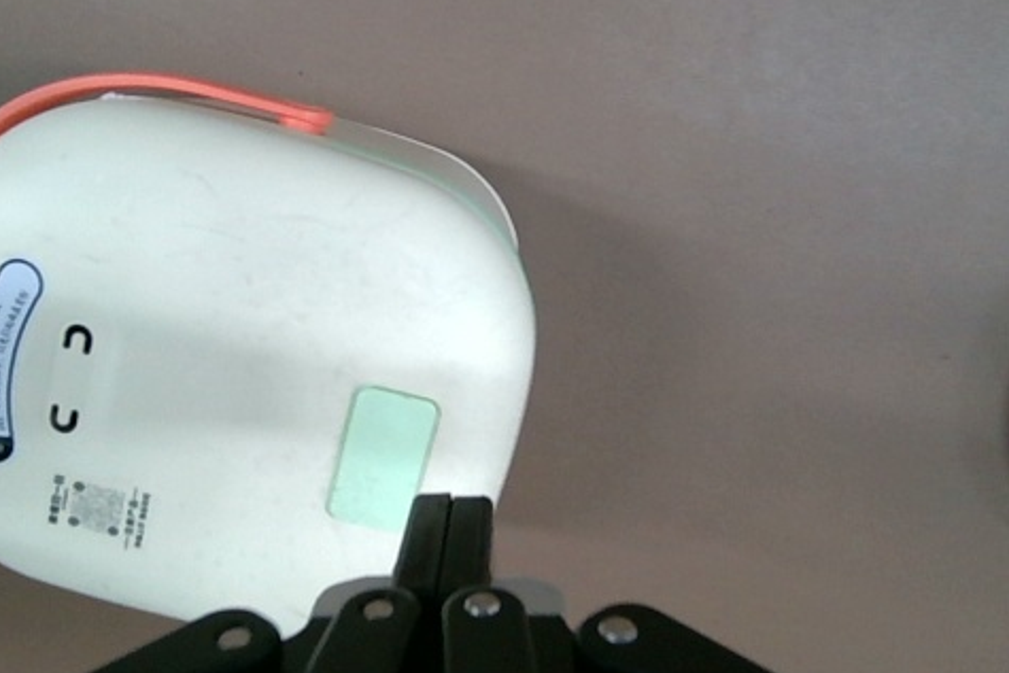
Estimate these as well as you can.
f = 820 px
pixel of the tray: not in the image
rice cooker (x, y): 215,355
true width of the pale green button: 2.7 centimeters
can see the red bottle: no
